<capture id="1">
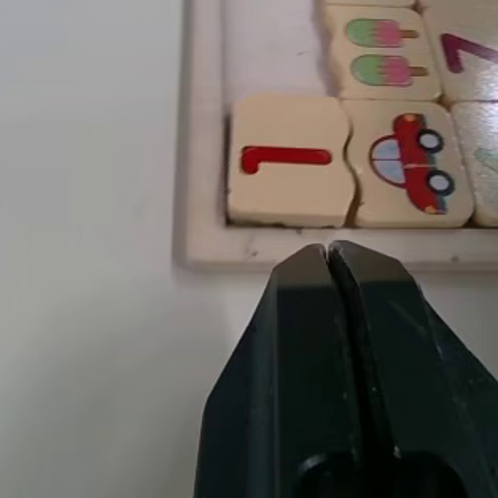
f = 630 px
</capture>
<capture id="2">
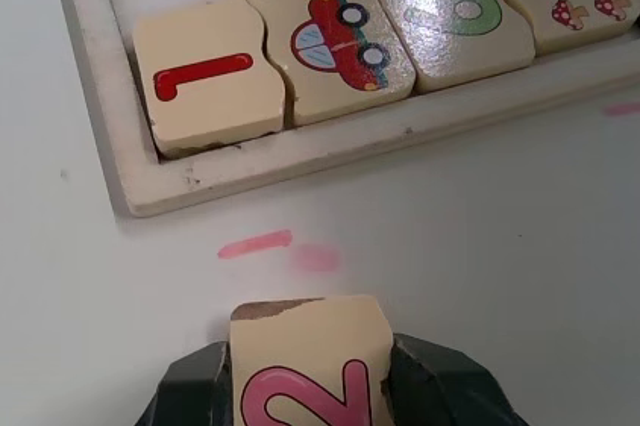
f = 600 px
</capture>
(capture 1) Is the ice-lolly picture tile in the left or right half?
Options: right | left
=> right
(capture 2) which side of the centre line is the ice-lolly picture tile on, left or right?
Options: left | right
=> left
